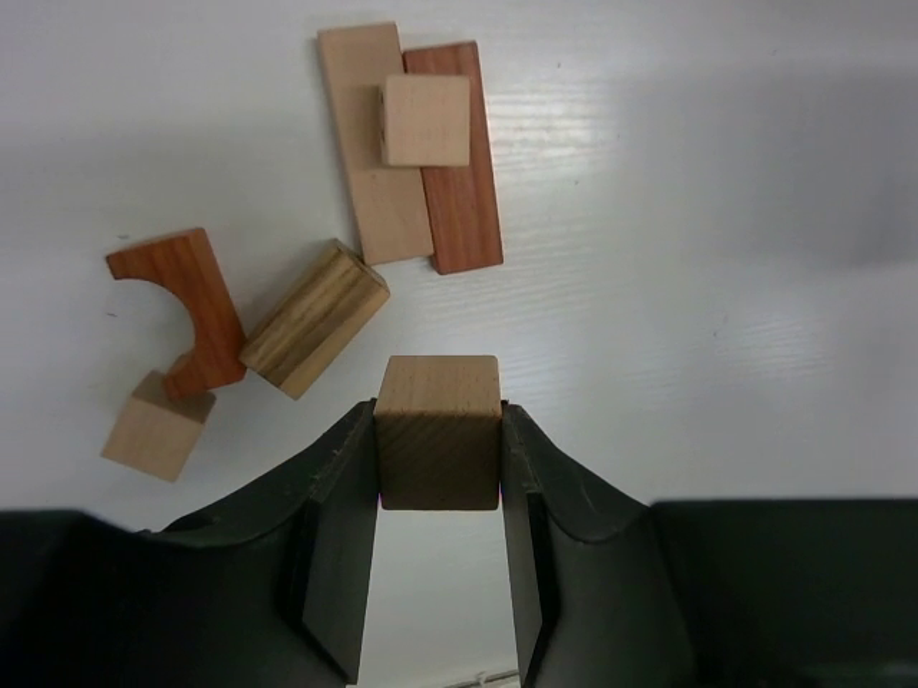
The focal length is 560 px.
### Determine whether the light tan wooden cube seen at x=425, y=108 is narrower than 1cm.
No

